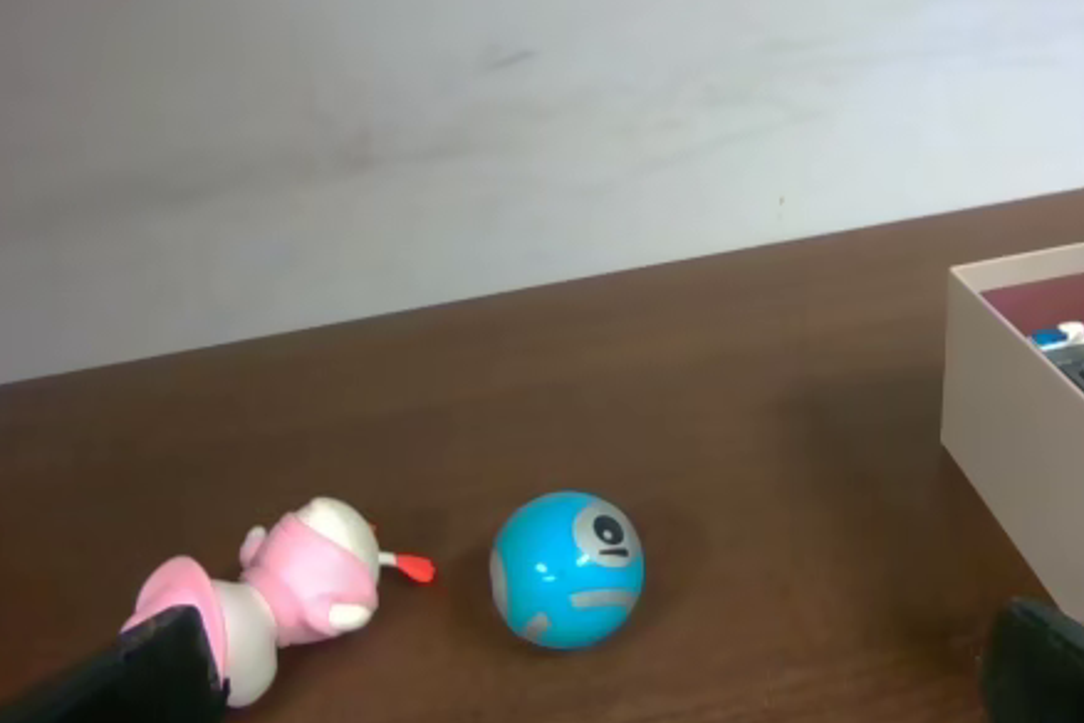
How wide is the blue ball from the gripper's point of view?
(A) 89 millimeters
(B) 56 millimeters

B

